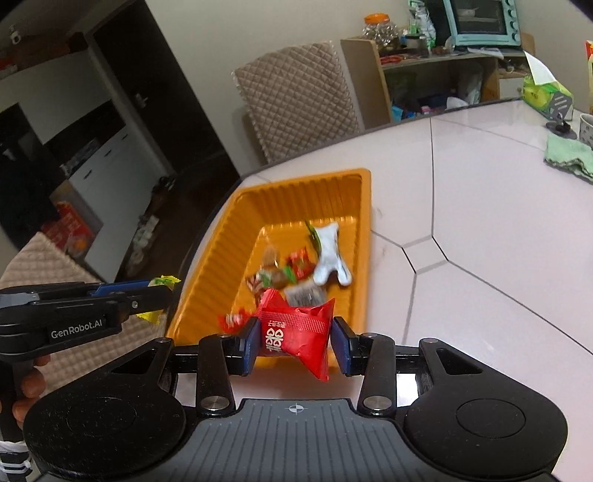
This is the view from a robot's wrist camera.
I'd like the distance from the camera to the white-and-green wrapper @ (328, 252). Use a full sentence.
The range from the camera to the white-and-green wrapper @ (328, 252) is 0.34 meters.
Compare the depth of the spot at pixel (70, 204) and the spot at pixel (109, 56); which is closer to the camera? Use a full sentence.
For the spot at pixel (70, 204) versus the spot at pixel (109, 56), closer to the camera is the spot at pixel (70, 204).
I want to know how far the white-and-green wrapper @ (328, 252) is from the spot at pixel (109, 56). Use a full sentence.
Between the white-and-green wrapper @ (328, 252) and the spot at pixel (109, 56), the distance is 3.25 meters.
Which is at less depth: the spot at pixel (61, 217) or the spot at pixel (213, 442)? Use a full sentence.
Of the spot at pixel (61, 217) and the spot at pixel (213, 442), the camera is closer to the spot at pixel (213, 442).
